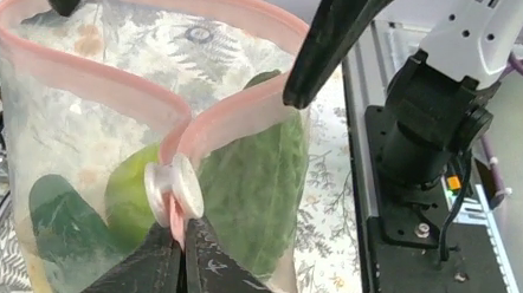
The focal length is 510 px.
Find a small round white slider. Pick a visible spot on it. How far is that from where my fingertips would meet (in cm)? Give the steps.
Where the fingertips would meet: pixel (183, 220), depth ≈ 14.9 cm
Small round white slider: pixel (172, 180), depth ≈ 12.8 cm
Forward = object depth - fingertip depth = 12.8 - 14.9 = -2.1 cm
Right of the fingertips ≈ -0.2 cm
Down from the fingertips ≈ -1.3 cm
Distance = √(forward² + right² + down²) = √((-2.1)² + (-0.2)² + (-1.3)²) = 2.5 cm
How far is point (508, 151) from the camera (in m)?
0.590
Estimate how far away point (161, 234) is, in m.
0.119
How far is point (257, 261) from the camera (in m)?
0.183
